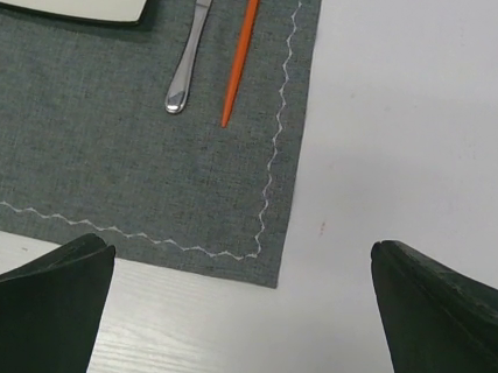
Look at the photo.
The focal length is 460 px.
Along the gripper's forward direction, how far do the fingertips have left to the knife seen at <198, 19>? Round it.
11 inches.
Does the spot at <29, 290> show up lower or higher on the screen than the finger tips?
Lower.
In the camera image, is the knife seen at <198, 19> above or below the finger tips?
Above.
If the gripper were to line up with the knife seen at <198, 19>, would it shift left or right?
Left.
